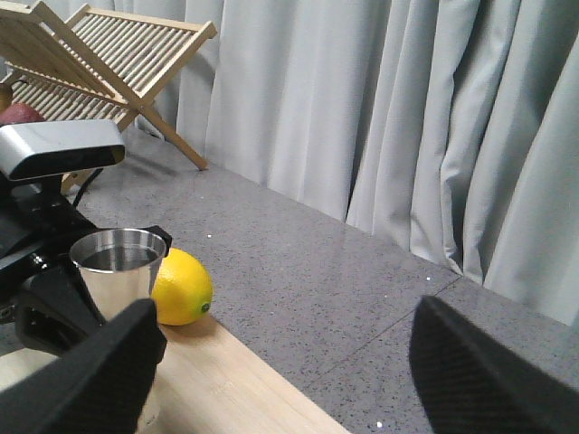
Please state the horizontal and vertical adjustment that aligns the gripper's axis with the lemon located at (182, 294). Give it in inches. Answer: left 3.5 in and down 5.0 in
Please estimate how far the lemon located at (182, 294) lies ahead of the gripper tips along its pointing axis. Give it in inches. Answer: 8.9 in
